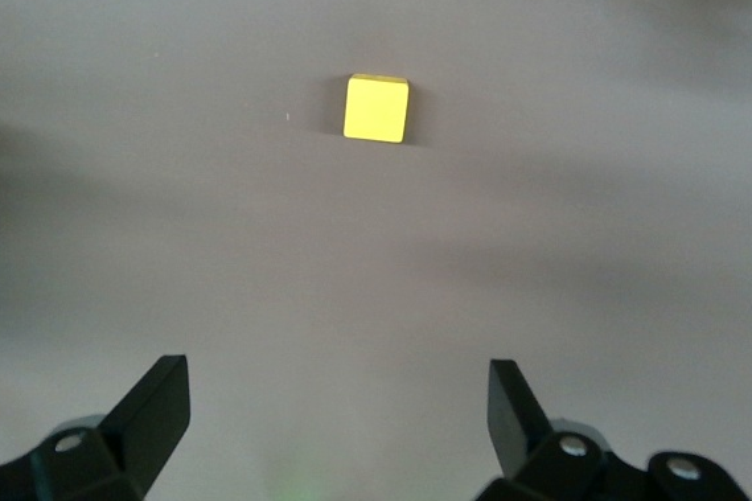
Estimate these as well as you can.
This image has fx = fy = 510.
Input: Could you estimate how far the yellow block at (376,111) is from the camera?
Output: 42.6 cm
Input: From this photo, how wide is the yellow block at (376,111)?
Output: 4.9 cm
